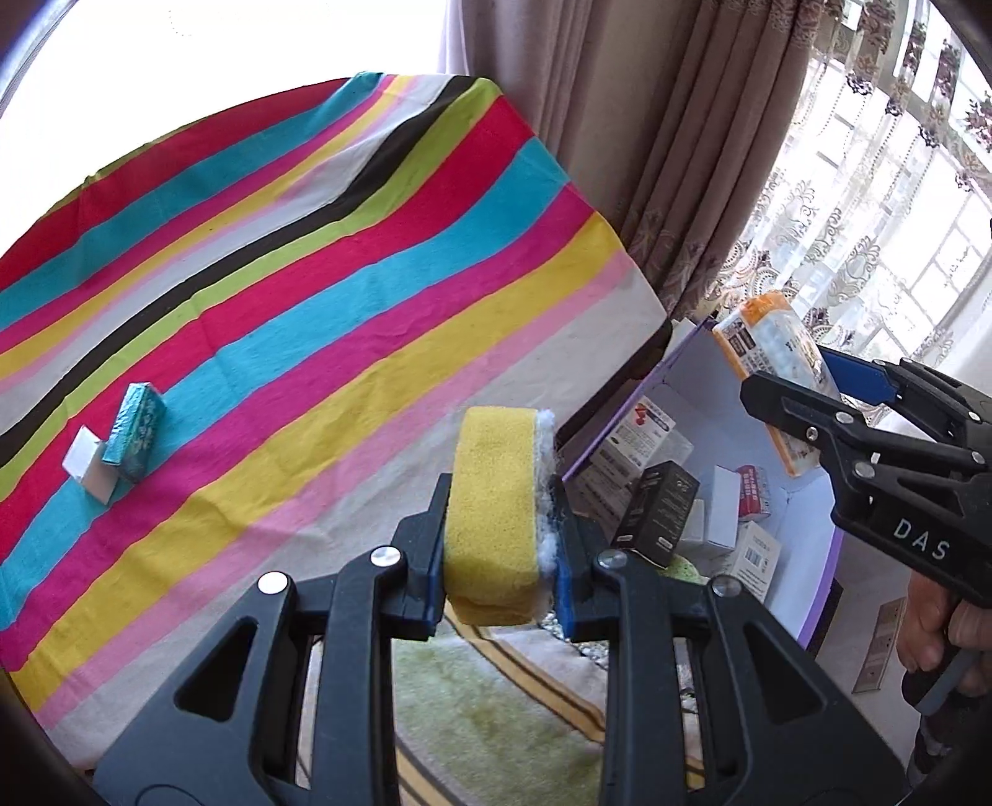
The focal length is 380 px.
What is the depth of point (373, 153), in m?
0.379
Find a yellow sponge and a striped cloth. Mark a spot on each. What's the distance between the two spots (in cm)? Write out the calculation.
Yellow sponge: at (497, 524), depth ≈ 8.9 cm
Striped cloth: at (332, 267), depth ≈ 32.9 cm
Offset across the image ≈ 22.0 cm
Depth offset = 32.9 − 8.9 = 24.0 cm
Distance = √(offset across the image² + depth offset²) = √(22.0² + 24.0²) = 32.6 cm
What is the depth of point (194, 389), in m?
0.234
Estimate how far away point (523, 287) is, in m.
0.338
